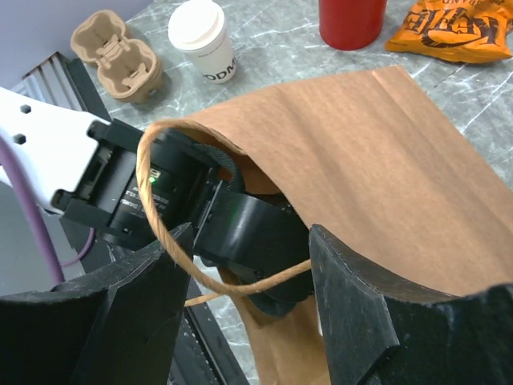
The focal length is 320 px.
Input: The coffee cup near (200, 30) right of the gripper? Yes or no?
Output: No.
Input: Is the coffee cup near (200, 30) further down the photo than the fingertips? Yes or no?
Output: No.
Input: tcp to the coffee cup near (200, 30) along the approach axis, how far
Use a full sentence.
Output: The fingertips would come level with the coffee cup near (200, 30) after a forward move of 15 inches.
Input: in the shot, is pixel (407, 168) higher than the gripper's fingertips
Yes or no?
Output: Yes.
